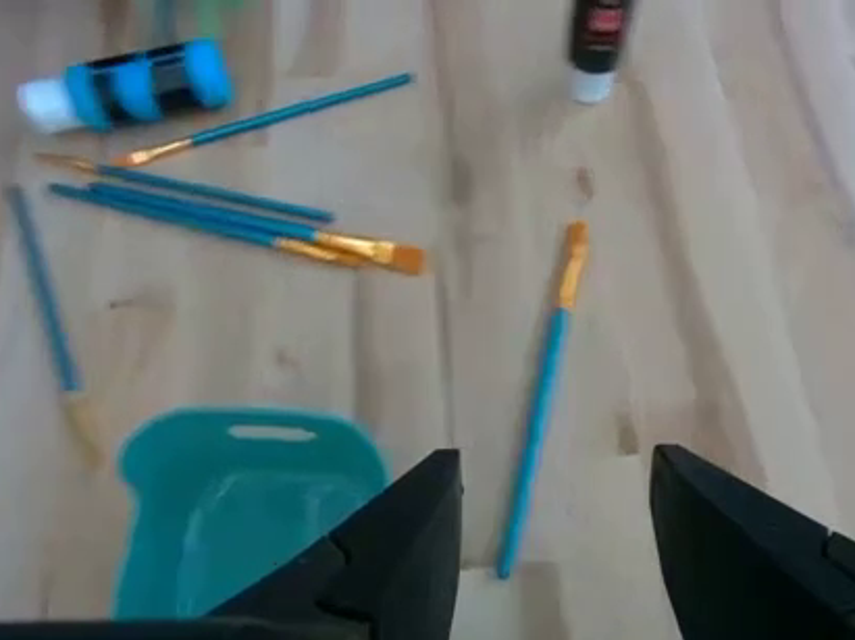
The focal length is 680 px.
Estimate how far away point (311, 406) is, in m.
0.320
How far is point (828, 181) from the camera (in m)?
0.379
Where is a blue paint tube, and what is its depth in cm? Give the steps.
Location: (142, 86)
Edges: (23, 111), (225, 70)
Size in pixels = √((225 - 23)² + (111 - 70)²) = 206 px
Actual size ≈ 10.4 cm
Distance = focal length · actual size / size in pixels = 680 · 10.4 / 206 = 34.3 cm
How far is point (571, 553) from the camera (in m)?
0.301
